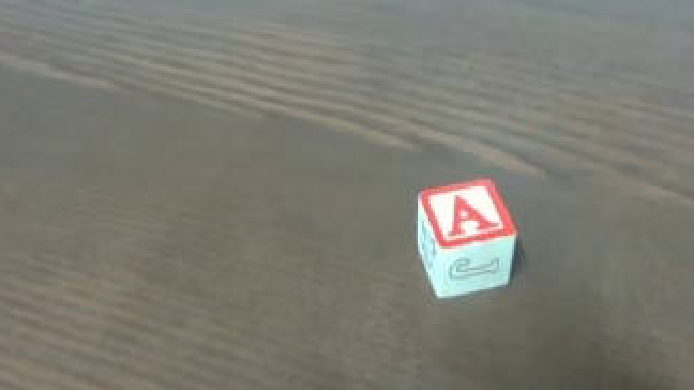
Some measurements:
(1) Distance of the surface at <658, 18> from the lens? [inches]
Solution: Approximately 15.4 inches.
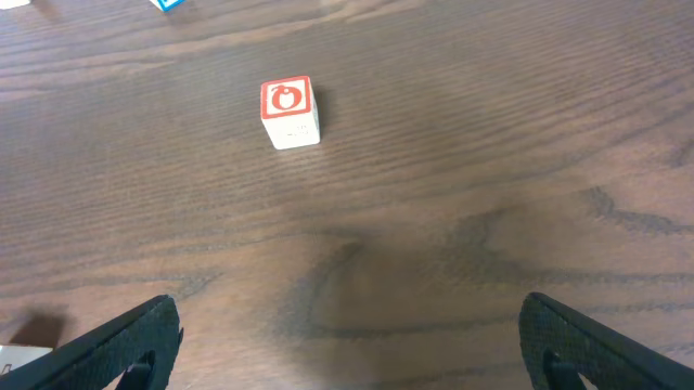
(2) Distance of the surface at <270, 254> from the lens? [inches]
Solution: Approximately 7.7 inches.
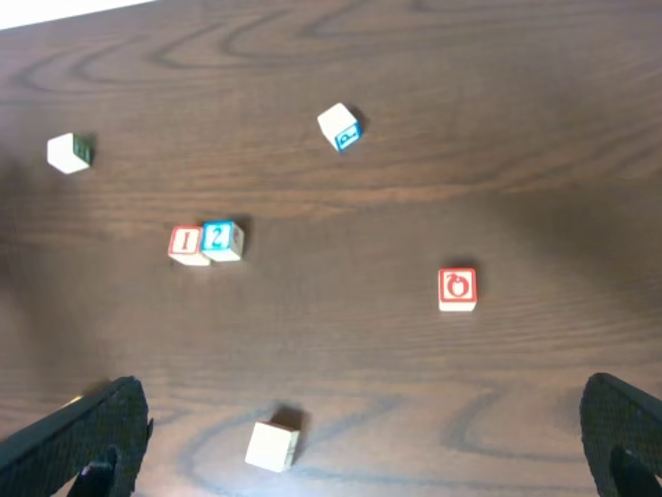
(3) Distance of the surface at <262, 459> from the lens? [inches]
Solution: Approximately 14.1 inches.
